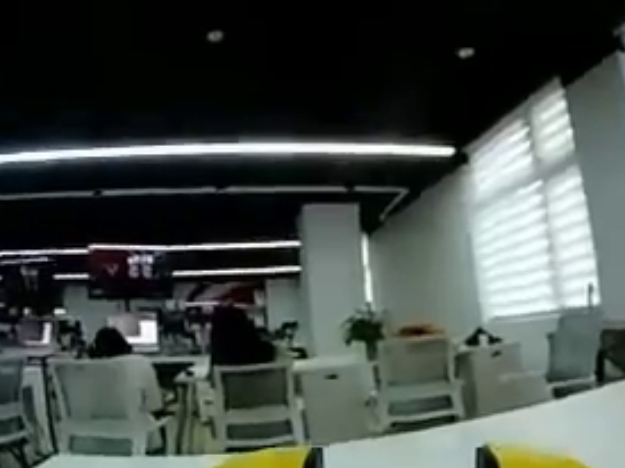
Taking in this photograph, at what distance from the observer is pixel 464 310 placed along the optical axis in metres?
4.556

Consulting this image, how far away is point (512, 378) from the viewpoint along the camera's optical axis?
268.7cm

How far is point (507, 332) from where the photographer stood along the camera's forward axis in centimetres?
373.1

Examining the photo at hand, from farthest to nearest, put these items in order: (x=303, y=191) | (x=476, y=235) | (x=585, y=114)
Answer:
(x=303, y=191) → (x=476, y=235) → (x=585, y=114)

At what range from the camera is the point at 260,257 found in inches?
197.06

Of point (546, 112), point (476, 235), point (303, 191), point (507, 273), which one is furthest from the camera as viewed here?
point (303, 191)

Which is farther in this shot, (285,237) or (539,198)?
(285,237)

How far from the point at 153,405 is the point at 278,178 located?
9.902ft

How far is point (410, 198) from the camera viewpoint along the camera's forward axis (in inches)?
211.62

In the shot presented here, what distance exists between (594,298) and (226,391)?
2.420 m

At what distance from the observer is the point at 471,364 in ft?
9.378

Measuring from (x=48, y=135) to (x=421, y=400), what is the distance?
12.309 feet

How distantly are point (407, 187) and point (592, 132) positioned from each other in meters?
2.505

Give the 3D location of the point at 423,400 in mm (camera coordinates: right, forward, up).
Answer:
(641, 2736, -1016)

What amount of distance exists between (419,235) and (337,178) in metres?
1.172

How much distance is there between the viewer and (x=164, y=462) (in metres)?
0.817

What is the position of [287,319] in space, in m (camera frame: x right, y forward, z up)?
(-0.268, 4.853, -0.859)

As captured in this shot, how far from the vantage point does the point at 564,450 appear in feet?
1.995

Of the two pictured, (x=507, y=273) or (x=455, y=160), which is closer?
(x=507, y=273)

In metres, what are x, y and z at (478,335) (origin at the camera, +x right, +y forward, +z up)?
(1.142, 3.183, -0.720)

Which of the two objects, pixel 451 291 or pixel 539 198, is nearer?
pixel 539 198

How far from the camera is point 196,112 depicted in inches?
150.75

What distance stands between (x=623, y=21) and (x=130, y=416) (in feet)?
12.327
